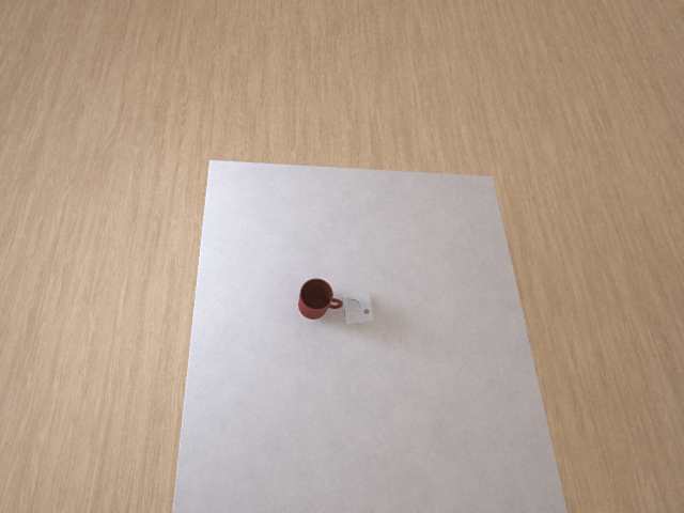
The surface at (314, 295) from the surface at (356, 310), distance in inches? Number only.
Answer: 4.7
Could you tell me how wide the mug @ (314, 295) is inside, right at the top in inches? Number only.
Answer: 3.0
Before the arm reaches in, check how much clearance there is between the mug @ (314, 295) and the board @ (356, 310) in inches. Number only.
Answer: 1.0
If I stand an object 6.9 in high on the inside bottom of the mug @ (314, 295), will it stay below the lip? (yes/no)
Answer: no
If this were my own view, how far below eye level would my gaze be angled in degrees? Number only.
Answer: 66
